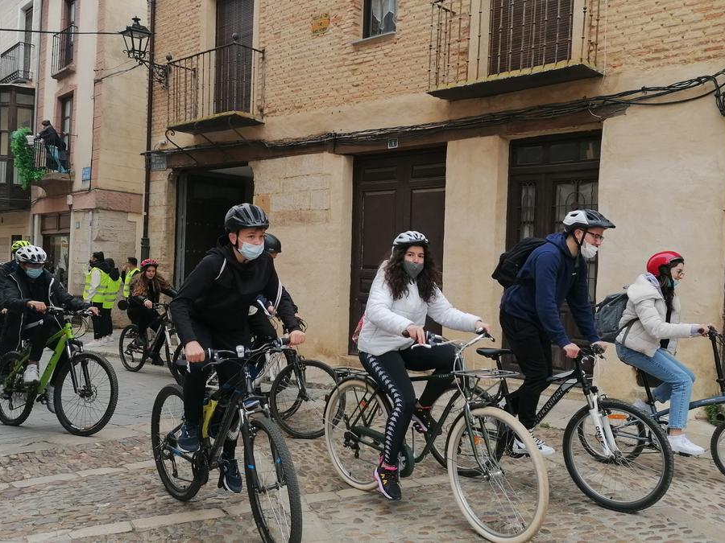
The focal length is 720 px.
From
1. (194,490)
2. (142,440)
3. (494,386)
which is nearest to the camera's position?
(194,490)

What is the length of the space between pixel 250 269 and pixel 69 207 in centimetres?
1627

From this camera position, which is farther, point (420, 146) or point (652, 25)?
point (420, 146)

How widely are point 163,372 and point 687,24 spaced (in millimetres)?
8226

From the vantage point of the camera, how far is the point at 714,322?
734 cm

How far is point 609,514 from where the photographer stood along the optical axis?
4.35 metres

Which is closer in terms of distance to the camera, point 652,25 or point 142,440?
point 142,440

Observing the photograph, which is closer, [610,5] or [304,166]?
[610,5]

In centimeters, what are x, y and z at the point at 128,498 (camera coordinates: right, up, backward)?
(-148, -144, -455)

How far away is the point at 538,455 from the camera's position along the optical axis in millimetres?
3634

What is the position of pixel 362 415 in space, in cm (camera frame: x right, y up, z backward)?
(0, -96, -479)

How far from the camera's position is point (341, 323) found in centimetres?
1092

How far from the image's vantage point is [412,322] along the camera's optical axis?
431 cm

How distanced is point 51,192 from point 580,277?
17.7 metres

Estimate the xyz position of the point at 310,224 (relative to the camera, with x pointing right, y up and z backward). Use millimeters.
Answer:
(-817, 747, -11268)

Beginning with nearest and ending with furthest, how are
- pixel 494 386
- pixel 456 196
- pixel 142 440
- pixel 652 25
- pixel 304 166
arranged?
pixel 494 386, pixel 142 440, pixel 652 25, pixel 456 196, pixel 304 166

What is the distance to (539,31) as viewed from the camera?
8821mm

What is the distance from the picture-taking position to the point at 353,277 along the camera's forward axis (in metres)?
11.0

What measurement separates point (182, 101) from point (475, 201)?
651 centimetres

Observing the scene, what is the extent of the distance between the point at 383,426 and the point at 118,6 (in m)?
16.3

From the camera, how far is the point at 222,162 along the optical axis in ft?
41.8

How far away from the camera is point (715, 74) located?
289 inches

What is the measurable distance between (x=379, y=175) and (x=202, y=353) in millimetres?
7386
